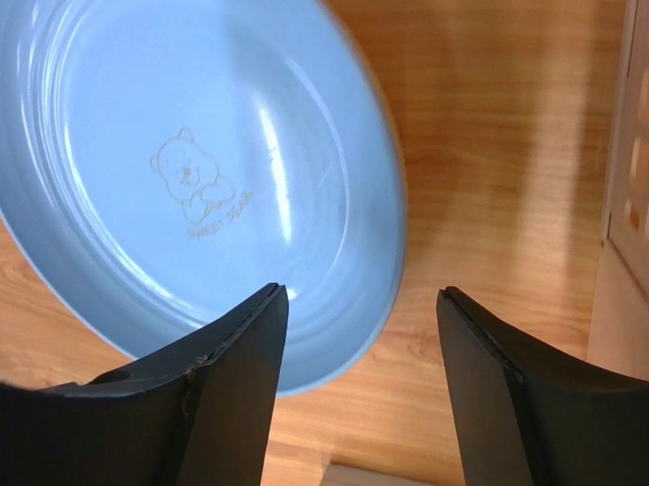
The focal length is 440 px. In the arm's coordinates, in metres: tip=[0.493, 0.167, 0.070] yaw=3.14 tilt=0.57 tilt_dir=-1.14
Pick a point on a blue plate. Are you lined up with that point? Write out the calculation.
Blue plate: at (180, 129)
Going straight down, the gripper lands at: (373, 265)
Offset right in the picture ≈ -0.092 m
Offset up in the picture ≈ 0.048 m
Picture right, in the arm's axes = (cos(yaw), sin(yaw)) = (cos(3.14), sin(3.14)) = (-1.000, 0.002)
Picture up, in the arm's axes = (-sin(yaw), cos(yaw)) = (-0.002, -1.000)
Move = offset right × picture right + offset up × picture up = -0.092 × (-1.000, 0.002) + 0.048 × (-0.002, -1.000) = (0.092, -0.048) m
Goal = tip + move = (0.493, 0.167) + (0.092, -0.048) = (0.585, 0.119) m
Distance to move = √(0.092² + (-0.048)²) = 0.104 m
Lined up (within 0.02 m)? 0.104 ≥ 0.02, so no
